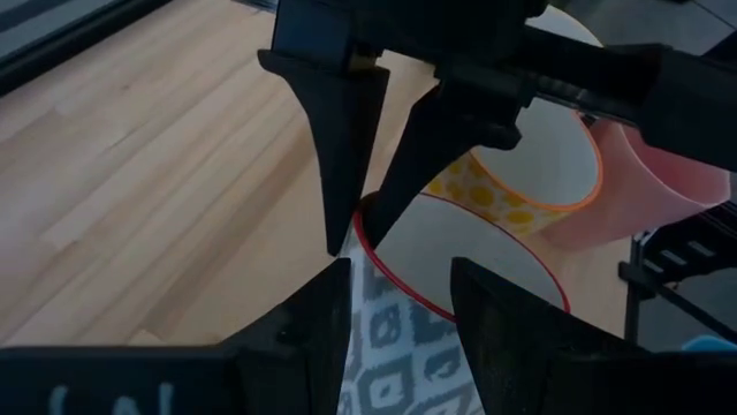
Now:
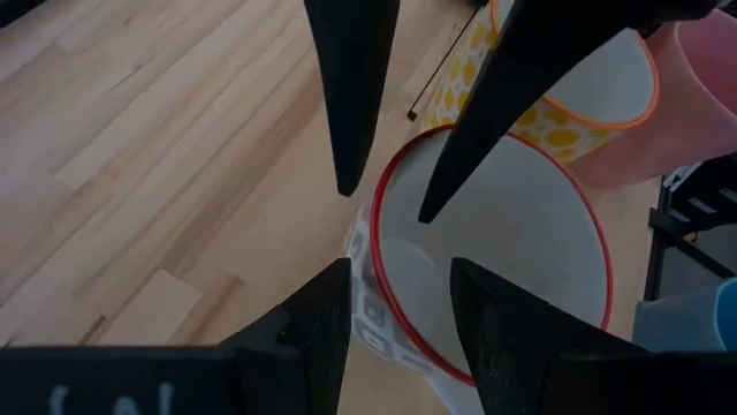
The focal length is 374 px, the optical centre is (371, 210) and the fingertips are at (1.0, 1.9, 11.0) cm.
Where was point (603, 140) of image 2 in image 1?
[555, 218]
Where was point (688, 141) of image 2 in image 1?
[641, 210]
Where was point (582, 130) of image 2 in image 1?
[535, 212]
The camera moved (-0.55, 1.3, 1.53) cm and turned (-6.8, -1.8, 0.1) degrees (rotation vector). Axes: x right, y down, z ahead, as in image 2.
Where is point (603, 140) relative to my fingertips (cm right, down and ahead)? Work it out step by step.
Match in image 1: (555, 218)
Lens distortion: small
Without the rotation = (555, 218) rotated by (6.8, 1.8, -0.1) degrees = (571, 173)
Shift in y = 173 - 140 = 33 px
Pixels from centre = 173 - 210 = -37 px
Depth = (focal length · move down - pixels from centre · move ahead) / shift = (374 · 1.3 - (-37) · 1.53) / 33 = (486.2 - (-56.61)) / 33 = 542.81 / 33 = 16.4 cm
Right of the camera ≈ 10.3 cm
Down from the camera ≈ -3.2 cm
Offset = (right, down, depth) - fingertips = (10.3, -3.2, 16.4) - (1.0, 1.9, 11.0) = (9.3, -5.1, 5.4) cm
Between the fingers? no
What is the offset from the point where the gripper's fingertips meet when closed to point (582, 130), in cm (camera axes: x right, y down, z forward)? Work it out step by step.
Match in image 1: (535, 212)
Lens distortion: small
Without the rotation = (535, 212) rotated by (6.8, 1.8, -0.1) degrees = (550, 167)
Shift in y = 167 - 130 = 37 px
Pixels from centre = 167 - 210 = -43 px
Depth = (focal length · move down - pixels from centre · move ahead) / shift = (374 · 1.3 - (-43) · 1.53) / 37 = (486.2 - (-65.79)) / 37 = 551.99 / 37 = 14.9 cm
Right of the camera = (x - centre x) · depth / focal length = (582 - 371) · 14.9 / 374 = 8.4 cm
Down from the camera = (y - centre y) · depth / focal length = (130 - 210) · 14.9 / 374 = -3.2 cm
Offset = (right, down, depth) - fingertips = (8.4, -3.2, 14.9) - (1.0, 1.9, 11.0) = (7.4, -5.1, 3.9) cm
Between the fingers? no
